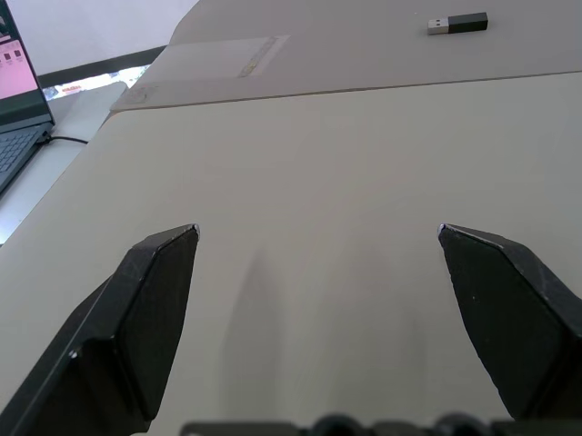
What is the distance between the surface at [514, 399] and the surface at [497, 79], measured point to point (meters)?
0.189 meters
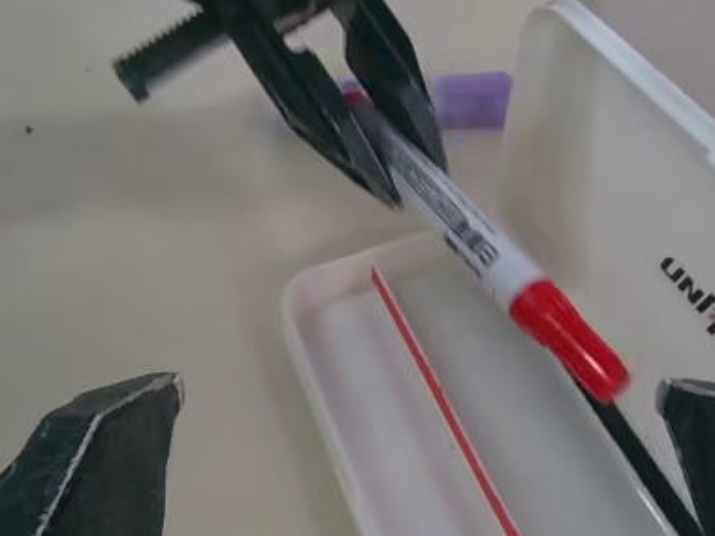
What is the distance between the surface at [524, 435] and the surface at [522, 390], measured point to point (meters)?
0.016 meters
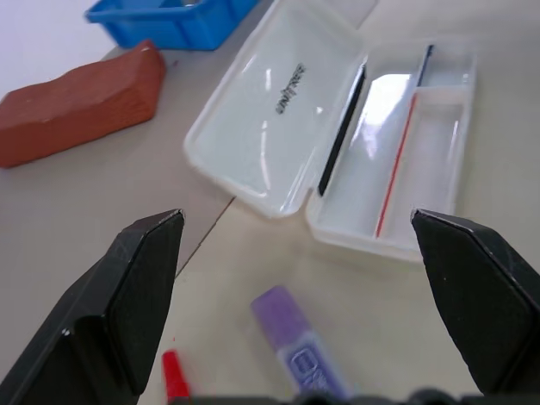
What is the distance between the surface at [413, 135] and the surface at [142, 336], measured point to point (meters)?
0.232 meters
